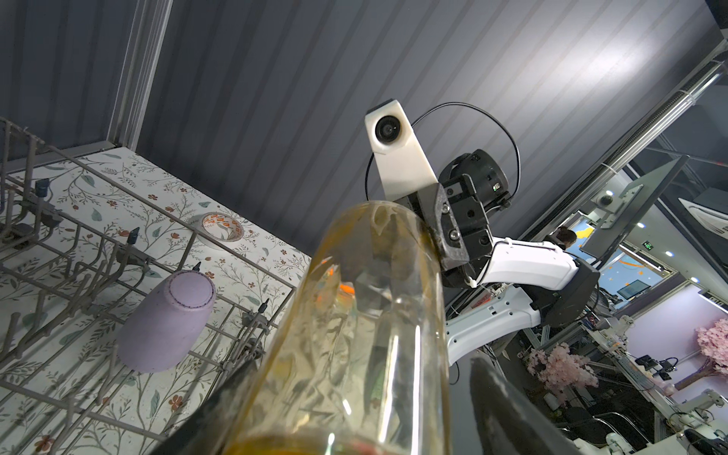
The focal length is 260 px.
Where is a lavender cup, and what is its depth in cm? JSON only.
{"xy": [163, 327], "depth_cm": 27.0}
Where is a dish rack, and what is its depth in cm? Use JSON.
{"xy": [87, 281], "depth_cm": 35.8}
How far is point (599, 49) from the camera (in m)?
0.544
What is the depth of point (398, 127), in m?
0.208
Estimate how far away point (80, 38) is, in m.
0.434
